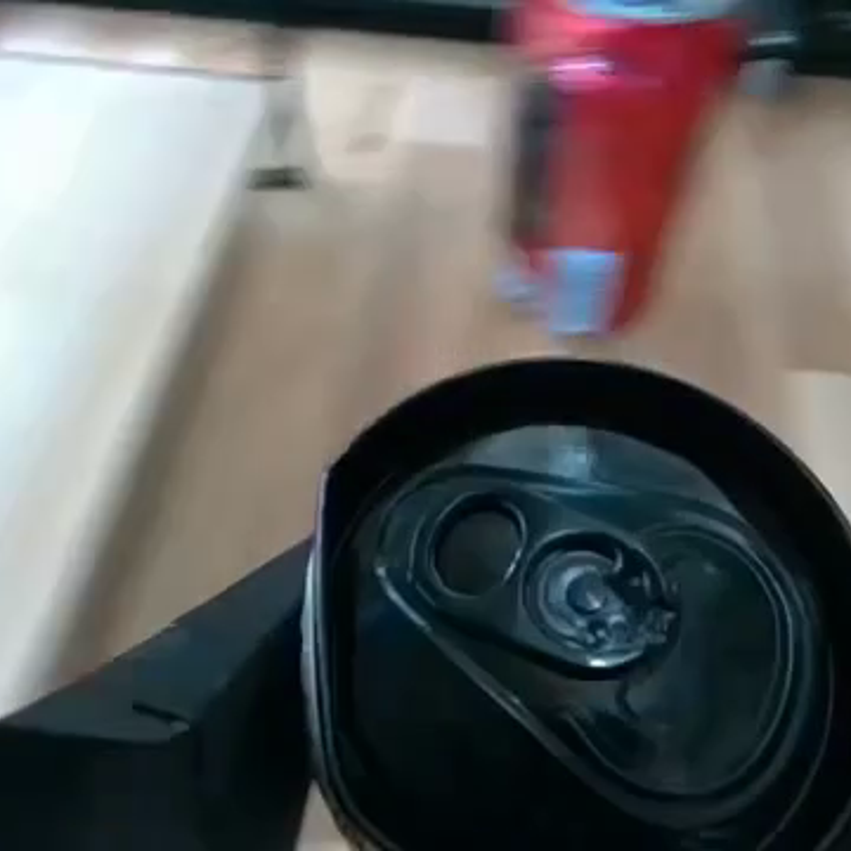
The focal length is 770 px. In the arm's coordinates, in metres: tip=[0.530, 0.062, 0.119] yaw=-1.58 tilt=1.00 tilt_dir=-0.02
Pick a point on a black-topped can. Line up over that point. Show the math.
Black-topped can: at (592, 601)
Going straight down, the gripper lands at: (548, 565)
Error right in the picture ≈ 0.001 m
Error up in the picture ≈ -0.017 m
Picture right, in the arm's axes = (cos(yaw), sin(yaw)) = (cos(-1.58), sin(-1.58)) = (-0.009, -1.000)
Picture up, in the arm's axes = (-sin(yaw), cos(yaw)) = (1.000, -0.009)
Move = error right × picture right + error up × picture up = 0.001 × (-0.009, -1.000) + (-0.017) × (1.000, -0.009) = (-0.017, -0.001) m
New position = tip + move = (0.530, 0.062) + (-0.017, -0.001) = (0.513, 0.061) m
Length of the move = √((-0.017)² + (-0.001)²) = 0.017 m
Lined up to begin with (within 0.02 m)? 0.017 < 0.02, so yes
